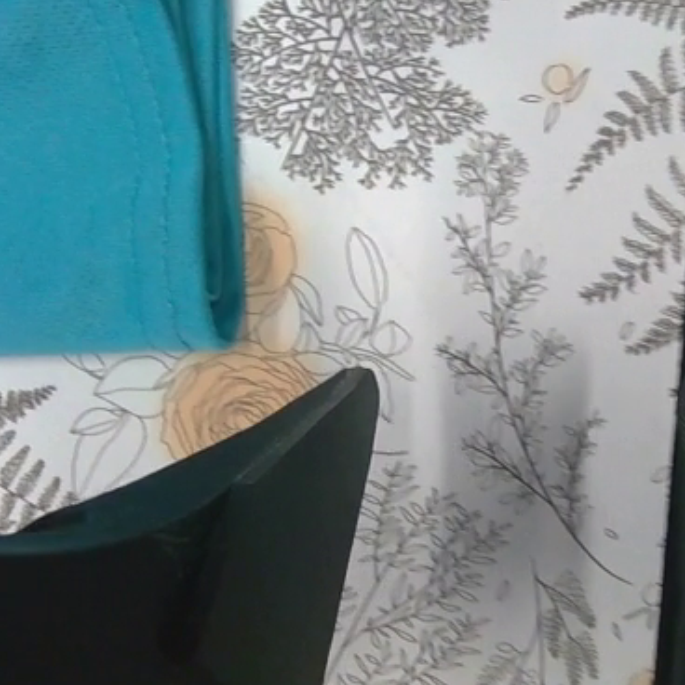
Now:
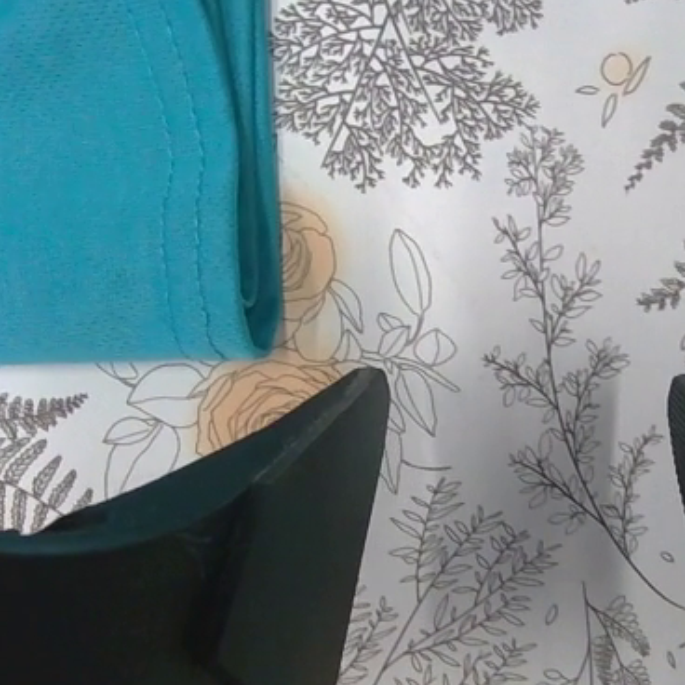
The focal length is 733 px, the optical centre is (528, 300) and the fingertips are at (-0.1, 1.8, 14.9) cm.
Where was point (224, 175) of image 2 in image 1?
[189, 176]
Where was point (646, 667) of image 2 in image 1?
[593, 638]
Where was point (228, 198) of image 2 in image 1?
[193, 198]
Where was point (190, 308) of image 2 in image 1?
[158, 301]
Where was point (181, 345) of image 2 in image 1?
[149, 337]
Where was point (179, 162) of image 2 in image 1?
[146, 164]
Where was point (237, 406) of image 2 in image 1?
[201, 396]
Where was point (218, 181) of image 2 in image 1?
[184, 182]
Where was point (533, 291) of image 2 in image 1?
[482, 285]
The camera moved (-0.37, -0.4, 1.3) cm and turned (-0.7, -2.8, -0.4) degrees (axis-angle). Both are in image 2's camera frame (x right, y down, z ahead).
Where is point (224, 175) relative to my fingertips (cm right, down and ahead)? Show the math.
Match in image 1: (189, 176)
Lens distortion: small
Without the rotation = (189, 176) rotated by (0.7, 2.8, 0.4) degrees = (232, 167)
Disparity in x = 232 − 224 = 8 px, too small to triangulate
Depth ≈ 15.7 cm
Right of the camera = (x − centre x) × depth / focal length = (224 − 528) × 15.7 / 733 = -6.5 cm
Down from the camera = (y − centre y) × depth / focal length = (175 − 300) × 15.7 / 733 = -2.7 cm
Offset = (right, down, depth) − fingertips = (-6.5, -2.7, 15.7) − (-0.1, 1.8, 14.9) = (-6.4, -4.5, 0.8) cm
Between the fingers? no
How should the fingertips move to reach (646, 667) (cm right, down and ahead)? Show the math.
Match in image 1: (593, 638)
Lens distortion: small
Without the rotation = (593, 638) rotated by (0.7, 2.8, 0.4) degrees = (626, 630)
Disparity in y = 630 − 667 = -37 px
Pixels from centre = 630 − 300 = 330 px
Depth = (focal length × move down − pixels from centre × move ahead) / disparity = (733 × (-0.4) − 330 × 1.3) / (-37) = (-293.2 − 429) / (-37) = -722.2 / (-37) = 19.5 cm
Right of the camera = (x − centre x) × depth / focal length = (646 − 528) × 19.5 / 733 = 3.1 cm
Down from the camera = (y − centre y) × depth / focal length = (667 − 300) × 19.5 / 733 = 9.8 cm
Offset = (right, down, depth) − fingertips = (3.1, 9.8, 19.5) − (-0.1, 1.8, 14.9) = (3.2, 8.0, 4.6) cm
Between the fingers? no
